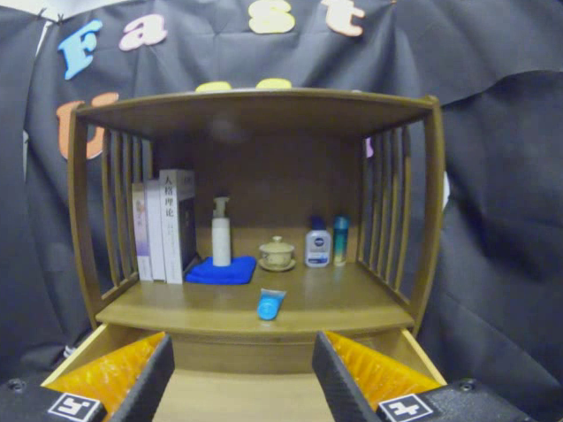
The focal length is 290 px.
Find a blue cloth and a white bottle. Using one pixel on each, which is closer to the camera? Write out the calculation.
Blue cloth: pixel (231, 275), depth ≈ 59.8 cm
White bottle: pixel (219, 226), depth ≈ 67.7 cm
Depths: 59.8 < 67.7
Closer to the camera: blue cloth
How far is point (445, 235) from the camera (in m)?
0.875
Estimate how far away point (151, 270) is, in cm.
58.8
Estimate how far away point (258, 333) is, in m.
0.392
